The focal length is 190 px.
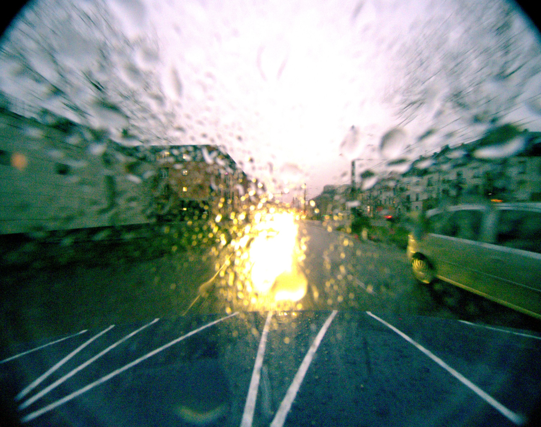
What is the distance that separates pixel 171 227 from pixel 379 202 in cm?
7530

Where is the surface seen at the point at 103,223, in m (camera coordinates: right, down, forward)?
(-11.31, 0.52, 12.77)

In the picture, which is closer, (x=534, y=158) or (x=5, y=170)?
(x=5, y=170)

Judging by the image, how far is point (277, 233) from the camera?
15.2 meters

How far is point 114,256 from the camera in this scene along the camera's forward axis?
19.9ft

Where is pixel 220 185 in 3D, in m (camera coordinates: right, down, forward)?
(-10.18, -6.16, 38.24)

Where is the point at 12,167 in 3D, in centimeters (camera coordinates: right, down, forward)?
(-1152, -213, 845)

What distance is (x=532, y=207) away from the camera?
33.0 m

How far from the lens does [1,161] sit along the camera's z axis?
813 centimetres

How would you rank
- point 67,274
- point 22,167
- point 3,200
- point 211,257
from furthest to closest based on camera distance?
1. point 22,167
2. point 3,200
3. point 211,257
4. point 67,274

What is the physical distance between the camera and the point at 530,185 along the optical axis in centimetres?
3298

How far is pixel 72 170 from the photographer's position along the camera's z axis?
10.9 metres

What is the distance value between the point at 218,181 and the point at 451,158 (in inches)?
2028

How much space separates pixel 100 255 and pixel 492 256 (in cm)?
886

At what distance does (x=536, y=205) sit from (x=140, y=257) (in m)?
58.2

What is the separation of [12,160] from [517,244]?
16039 mm

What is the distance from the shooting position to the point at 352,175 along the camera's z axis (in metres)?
15.4

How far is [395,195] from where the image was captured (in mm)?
63211

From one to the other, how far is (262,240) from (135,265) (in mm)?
6885

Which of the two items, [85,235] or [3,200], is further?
[85,235]

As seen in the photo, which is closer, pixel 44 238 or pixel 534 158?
pixel 44 238

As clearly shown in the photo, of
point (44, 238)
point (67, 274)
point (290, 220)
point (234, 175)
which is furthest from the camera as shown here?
point (234, 175)

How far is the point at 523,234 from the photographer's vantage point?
2304 mm
